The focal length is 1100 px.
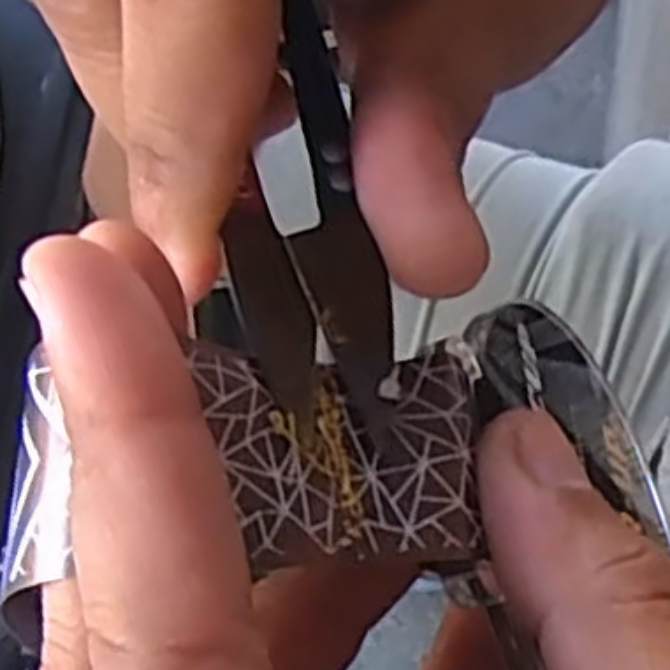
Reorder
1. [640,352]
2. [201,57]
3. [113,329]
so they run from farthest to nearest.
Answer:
1. [640,352]
2. [201,57]
3. [113,329]

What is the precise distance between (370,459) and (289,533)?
0.046ft

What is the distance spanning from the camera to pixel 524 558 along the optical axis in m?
0.114

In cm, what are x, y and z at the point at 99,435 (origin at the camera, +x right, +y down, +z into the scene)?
(-2.1, 0.9, 9.7)

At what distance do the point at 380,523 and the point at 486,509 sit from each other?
0.012 m

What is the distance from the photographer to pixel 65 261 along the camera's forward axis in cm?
10.6

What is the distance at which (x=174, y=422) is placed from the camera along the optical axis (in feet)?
0.323

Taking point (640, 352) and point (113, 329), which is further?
point (640, 352)

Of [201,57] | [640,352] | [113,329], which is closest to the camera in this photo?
[113,329]

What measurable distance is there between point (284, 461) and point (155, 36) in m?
0.050

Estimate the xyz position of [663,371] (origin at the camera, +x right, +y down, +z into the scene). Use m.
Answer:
(0.130, 0.015, 0.443)

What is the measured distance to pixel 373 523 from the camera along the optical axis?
0.379ft

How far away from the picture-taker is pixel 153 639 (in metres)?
0.088

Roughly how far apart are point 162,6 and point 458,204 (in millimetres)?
40

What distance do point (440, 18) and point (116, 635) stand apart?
0.101m

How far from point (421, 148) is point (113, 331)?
0.162ft

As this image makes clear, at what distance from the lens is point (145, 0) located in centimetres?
12.4

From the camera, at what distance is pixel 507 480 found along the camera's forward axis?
0.396 ft

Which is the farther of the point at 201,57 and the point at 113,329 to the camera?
the point at 201,57

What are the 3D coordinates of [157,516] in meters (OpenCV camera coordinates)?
(-0.015, 0.016, 0.093)

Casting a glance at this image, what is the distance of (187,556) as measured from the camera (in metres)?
0.092

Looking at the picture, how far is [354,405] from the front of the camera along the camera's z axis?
0.408 ft
